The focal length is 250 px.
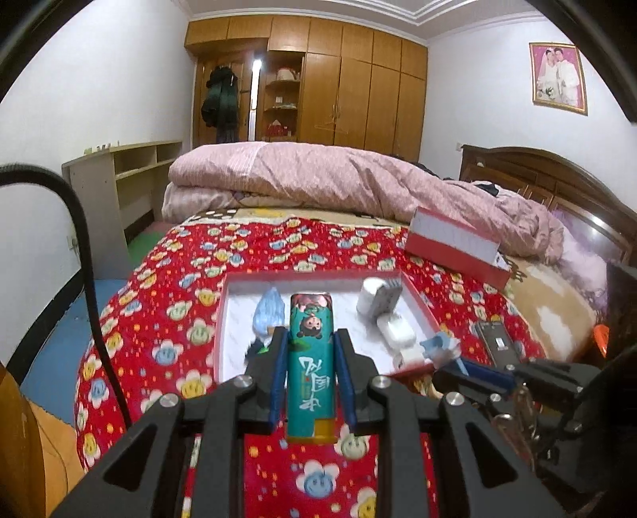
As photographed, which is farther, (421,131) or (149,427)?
(421,131)

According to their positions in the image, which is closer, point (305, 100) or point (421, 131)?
point (305, 100)

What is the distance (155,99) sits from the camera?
5.097ft

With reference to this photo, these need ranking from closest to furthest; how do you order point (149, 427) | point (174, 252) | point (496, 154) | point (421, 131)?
point (149, 427)
point (174, 252)
point (496, 154)
point (421, 131)

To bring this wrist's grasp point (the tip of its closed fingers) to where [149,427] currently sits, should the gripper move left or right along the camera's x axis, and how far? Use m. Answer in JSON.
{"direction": "left", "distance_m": 0.048}

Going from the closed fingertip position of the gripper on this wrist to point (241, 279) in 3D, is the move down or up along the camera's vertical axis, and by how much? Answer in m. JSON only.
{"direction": "up", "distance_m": 0.025}

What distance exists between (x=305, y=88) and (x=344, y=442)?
308.4cm

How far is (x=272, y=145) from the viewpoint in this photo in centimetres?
90.6

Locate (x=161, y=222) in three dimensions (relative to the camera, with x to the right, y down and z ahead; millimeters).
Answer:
(-1358, -461, 1943)

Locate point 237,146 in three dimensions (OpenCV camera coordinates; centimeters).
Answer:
(-28.7, -51.4, 86.8)

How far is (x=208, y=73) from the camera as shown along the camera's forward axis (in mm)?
2283

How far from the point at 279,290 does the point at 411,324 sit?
0.205m

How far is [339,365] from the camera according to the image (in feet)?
0.326

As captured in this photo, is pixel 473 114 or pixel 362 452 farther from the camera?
pixel 473 114

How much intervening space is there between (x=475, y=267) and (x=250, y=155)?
2.637 ft

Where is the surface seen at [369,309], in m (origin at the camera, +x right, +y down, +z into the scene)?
(0.082, 0.050, 0.319)

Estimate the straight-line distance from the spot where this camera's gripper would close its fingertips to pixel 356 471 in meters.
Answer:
0.167

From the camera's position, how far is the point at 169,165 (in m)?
1.699

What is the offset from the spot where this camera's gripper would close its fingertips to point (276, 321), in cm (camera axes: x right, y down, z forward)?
(-4.0, 2.7, 17.0)

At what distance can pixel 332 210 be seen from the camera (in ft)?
2.723

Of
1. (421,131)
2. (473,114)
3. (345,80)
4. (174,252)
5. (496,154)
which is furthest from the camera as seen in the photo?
(421,131)

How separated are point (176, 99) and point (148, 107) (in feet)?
2.378

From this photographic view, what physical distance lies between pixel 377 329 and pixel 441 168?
2826 mm

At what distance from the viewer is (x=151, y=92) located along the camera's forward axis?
4.706 feet

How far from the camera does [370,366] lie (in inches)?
3.59

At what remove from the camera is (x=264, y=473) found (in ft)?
0.544

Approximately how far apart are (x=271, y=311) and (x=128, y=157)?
161.1cm
